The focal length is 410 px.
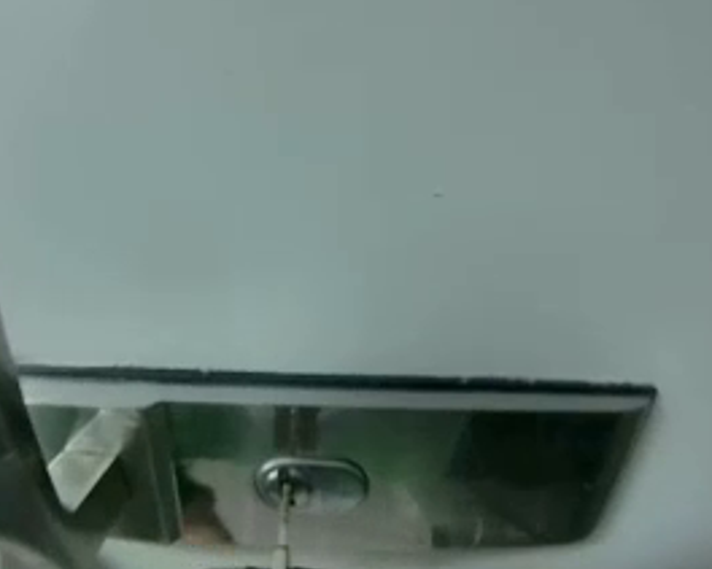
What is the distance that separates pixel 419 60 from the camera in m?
0.11

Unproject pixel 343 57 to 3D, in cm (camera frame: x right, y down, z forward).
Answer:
(-0.2, -6.3, 11.1)

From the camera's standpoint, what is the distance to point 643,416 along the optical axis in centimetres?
14.3

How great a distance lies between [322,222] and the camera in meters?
0.12

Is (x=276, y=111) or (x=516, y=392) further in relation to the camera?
(x=516, y=392)

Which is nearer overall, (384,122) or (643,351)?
(384,122)

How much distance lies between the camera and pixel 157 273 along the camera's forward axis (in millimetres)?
118

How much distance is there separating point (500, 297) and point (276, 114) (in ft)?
0.28

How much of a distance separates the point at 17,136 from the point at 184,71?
0.194ft

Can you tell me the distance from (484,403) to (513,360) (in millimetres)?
17

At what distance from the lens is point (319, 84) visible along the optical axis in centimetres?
11.2

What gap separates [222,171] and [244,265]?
28 millimetres

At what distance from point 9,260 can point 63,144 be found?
4.5cm

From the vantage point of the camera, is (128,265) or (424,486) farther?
(424,486)

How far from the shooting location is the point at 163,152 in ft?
0.36

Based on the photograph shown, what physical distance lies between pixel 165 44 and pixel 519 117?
0.335ft

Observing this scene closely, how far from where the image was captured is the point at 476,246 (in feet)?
0.41

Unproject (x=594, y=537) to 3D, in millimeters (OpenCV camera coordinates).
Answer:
(118, 112, 160)

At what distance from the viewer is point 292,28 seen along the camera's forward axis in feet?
0.35

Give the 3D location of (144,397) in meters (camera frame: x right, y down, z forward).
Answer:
(-0.072, 0.037, 0.122)

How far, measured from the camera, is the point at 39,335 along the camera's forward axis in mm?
116
